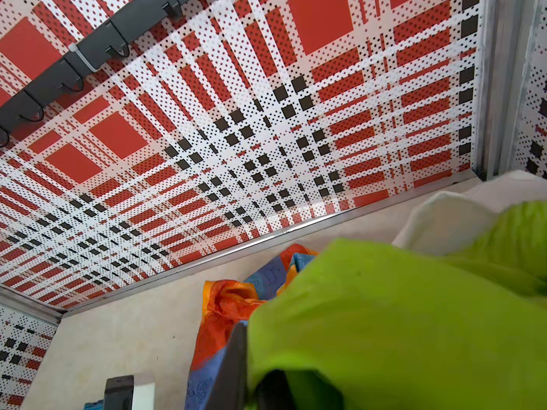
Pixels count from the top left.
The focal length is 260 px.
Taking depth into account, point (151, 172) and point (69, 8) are 26.4cm apart.
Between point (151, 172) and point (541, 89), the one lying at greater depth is point (151, 172).
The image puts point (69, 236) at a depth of 59.4cm.
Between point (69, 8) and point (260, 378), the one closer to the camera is point (260, 378).
